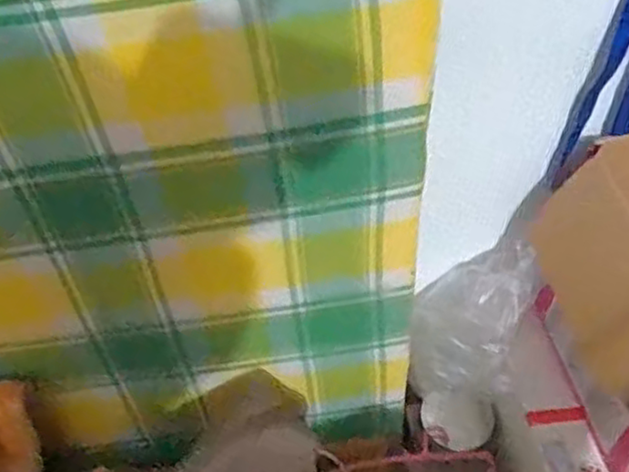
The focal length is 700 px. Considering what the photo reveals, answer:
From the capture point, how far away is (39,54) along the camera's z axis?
0.325 m

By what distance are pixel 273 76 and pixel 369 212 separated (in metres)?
0.109

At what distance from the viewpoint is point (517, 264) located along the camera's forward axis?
0.511 meters

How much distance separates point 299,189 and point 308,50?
0.284 ft

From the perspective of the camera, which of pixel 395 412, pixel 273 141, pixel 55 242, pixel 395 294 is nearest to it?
pixel 273 141

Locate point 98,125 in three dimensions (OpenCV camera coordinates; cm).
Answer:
(-10.9, -5.6, 35.4)

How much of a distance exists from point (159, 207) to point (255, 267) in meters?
0.075

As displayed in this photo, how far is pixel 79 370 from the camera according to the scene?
1.614ft

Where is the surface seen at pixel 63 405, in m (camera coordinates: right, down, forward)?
(-0.180, 0.121, 0.503)

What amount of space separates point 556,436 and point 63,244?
0.378 meters

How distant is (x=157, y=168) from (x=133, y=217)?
0.037m

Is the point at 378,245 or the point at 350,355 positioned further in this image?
the point at 350,355

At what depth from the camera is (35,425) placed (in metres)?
0.499

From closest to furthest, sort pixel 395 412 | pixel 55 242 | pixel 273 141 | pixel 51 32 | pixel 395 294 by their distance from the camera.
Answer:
pixel 51 32
pixel 273 141
pixel 55 242
pixel 395 294
pixel 395 412

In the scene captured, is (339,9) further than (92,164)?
No

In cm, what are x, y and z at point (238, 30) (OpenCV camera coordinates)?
(-3.5, -9.4, 32.1)

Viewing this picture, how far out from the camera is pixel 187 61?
33.2cm

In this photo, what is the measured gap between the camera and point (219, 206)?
39.7 cm

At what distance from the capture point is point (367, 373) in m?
0.526

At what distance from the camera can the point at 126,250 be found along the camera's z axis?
1.364 feet

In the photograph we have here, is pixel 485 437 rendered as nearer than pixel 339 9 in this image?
No

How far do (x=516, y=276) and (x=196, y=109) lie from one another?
275mm

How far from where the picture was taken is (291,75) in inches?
13.34
